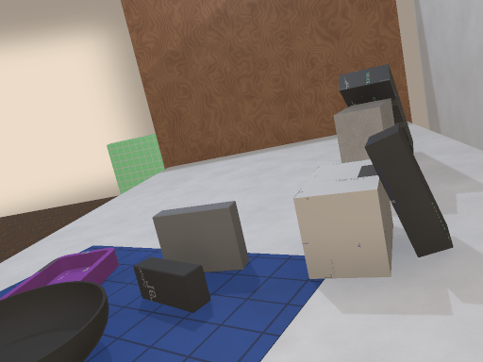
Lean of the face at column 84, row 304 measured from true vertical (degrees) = 33 degrees
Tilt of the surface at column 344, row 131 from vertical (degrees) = 0 degrees
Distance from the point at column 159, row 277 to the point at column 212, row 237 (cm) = 5.7 cm
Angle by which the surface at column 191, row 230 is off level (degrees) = 90 degrees
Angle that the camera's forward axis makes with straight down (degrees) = 79 degrees
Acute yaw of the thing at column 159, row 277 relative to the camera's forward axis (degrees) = 47 degrees
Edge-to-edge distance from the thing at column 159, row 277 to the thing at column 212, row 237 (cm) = 2.3 cm
